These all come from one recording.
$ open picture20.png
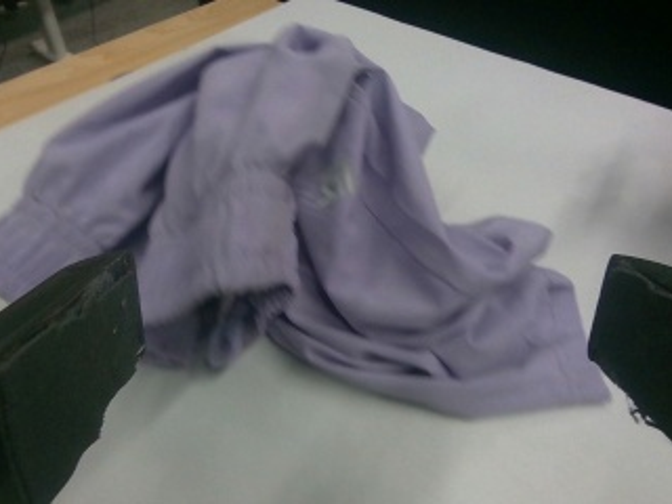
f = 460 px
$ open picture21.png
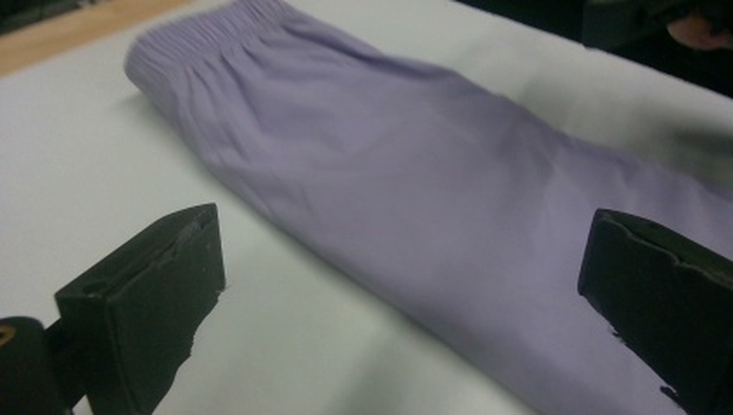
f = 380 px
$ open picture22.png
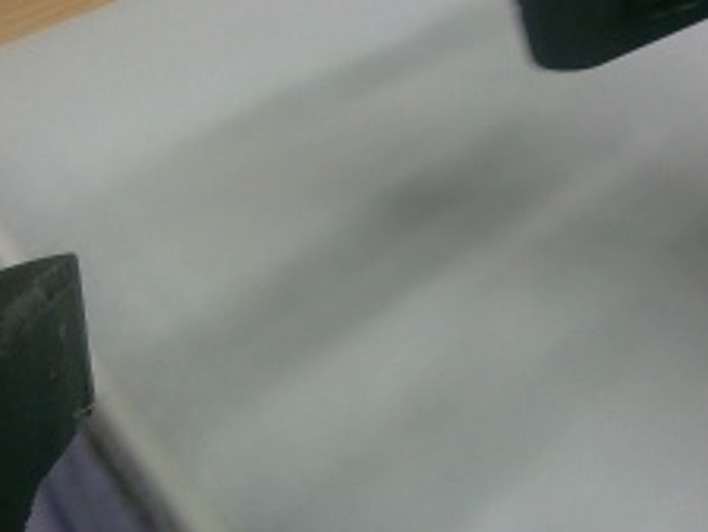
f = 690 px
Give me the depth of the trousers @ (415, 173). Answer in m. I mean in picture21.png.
0.254
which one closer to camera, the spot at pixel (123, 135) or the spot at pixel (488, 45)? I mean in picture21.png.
spot at pixel (123, 135)
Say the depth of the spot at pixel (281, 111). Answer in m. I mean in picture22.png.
0.335
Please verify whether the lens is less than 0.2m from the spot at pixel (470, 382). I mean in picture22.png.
No.
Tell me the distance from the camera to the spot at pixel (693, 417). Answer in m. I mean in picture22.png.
0.265
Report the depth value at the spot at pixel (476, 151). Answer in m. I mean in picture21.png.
0.274
